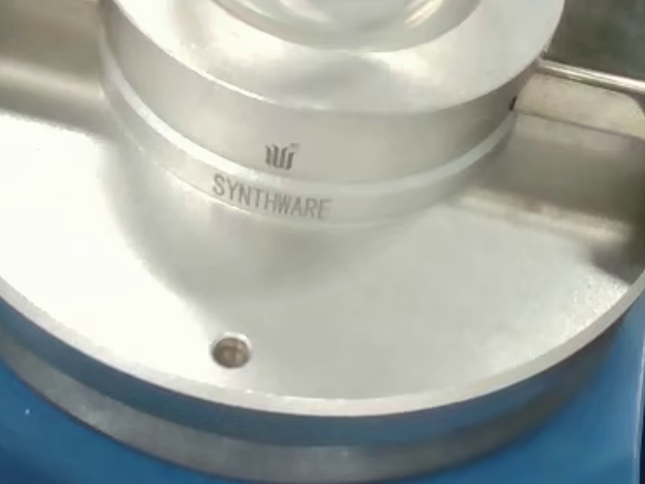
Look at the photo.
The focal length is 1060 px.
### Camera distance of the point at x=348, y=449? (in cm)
17.4

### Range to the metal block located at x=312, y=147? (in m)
0.162

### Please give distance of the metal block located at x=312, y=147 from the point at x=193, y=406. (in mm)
43

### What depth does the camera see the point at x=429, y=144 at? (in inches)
6.6

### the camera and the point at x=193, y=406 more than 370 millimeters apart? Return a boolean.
False

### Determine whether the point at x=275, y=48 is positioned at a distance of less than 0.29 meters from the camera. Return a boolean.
True

